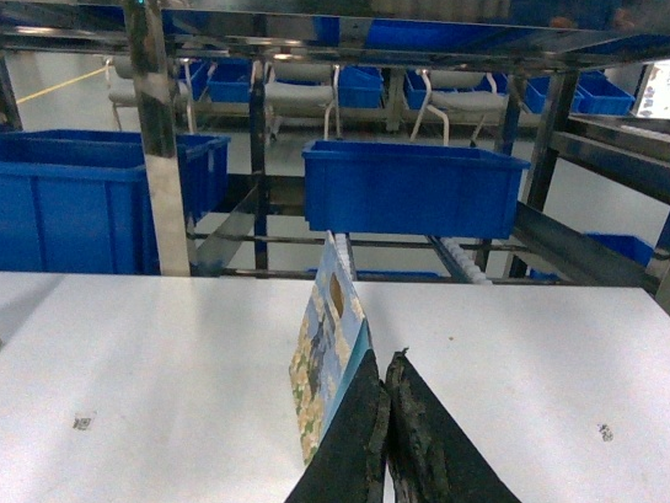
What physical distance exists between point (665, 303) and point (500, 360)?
32.4 cm

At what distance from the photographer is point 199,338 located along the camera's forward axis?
0.538 meters

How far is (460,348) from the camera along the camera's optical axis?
1.773 ft

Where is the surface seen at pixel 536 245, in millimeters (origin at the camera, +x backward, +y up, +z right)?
(-1086, 13, 446)

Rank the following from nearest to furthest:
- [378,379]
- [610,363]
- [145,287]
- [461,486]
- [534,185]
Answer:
1. [461,486]
2. [378,379]
3. [610,363]
4. [145,287]
5. [534,185]

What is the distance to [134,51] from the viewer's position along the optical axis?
1.685ft

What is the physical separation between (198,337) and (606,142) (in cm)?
95.4

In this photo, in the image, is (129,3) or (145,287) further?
(145,287)

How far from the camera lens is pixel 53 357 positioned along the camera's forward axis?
1.644 feet

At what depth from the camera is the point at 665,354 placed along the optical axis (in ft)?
1.789

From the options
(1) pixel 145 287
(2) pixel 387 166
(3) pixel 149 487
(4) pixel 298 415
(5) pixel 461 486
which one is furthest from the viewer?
(2) pixel 387 166

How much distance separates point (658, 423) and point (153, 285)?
56.2 centimetres

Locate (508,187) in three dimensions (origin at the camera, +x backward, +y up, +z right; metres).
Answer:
(-1.048, 0.136, 0.369)

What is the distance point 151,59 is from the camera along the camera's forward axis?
51.6 centimetres

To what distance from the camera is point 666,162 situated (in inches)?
34.53

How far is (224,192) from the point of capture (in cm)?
127.9

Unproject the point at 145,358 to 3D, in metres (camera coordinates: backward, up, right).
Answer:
(-0.506, -0.110, -0.194)

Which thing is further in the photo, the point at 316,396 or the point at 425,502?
the point at 316,396

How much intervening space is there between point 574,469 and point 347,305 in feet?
0.800

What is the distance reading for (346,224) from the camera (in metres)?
1.075

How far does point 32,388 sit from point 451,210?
2.736 feet

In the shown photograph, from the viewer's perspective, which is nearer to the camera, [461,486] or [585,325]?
[461,486]

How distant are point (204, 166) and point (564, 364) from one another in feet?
2.747
